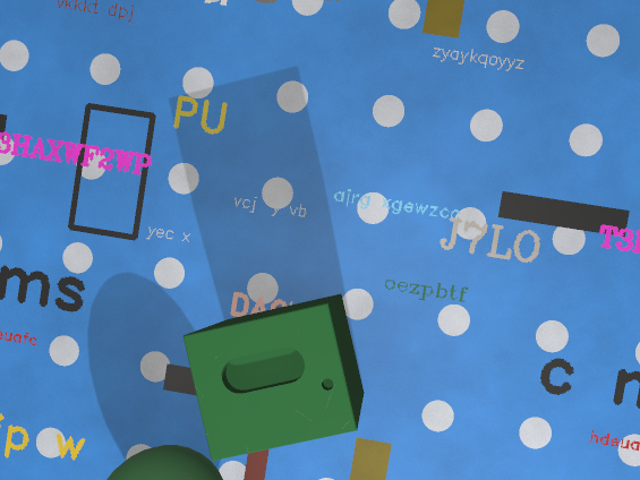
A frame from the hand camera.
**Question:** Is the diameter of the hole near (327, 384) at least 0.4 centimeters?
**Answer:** Yes

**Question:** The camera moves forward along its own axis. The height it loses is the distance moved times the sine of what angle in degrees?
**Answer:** 82 deg

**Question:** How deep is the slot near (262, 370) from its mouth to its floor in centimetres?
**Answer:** 0.6 centimeters

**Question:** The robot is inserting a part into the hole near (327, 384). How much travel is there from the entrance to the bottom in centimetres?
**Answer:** 0.5 centimeters

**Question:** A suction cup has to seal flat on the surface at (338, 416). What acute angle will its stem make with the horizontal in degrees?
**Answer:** 90 deg

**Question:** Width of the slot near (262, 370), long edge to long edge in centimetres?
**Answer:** 1.6 centimeters

